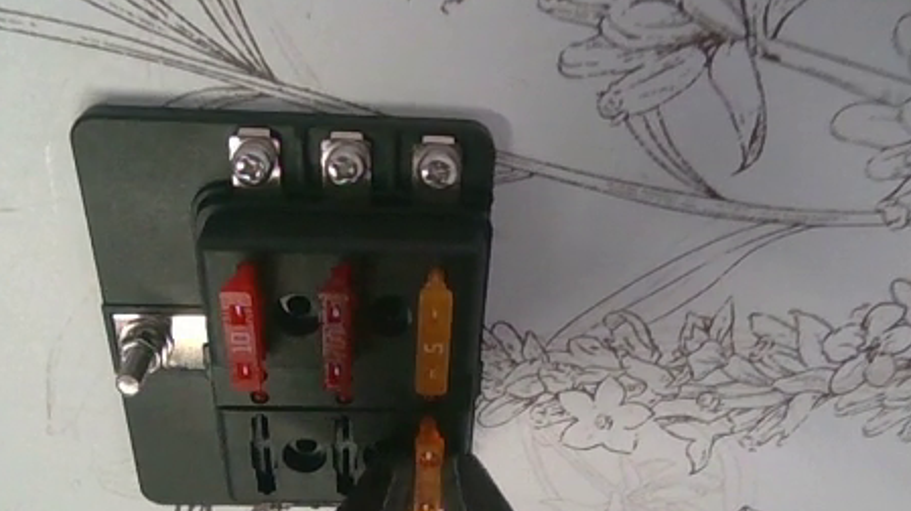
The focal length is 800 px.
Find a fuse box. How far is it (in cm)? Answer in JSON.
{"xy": [295, 260], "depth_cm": 12.8}
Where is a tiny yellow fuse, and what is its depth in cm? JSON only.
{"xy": [435, 299], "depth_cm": 12.7}
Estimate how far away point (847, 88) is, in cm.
13.5
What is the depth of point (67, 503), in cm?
17.9
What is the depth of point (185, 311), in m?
0.147
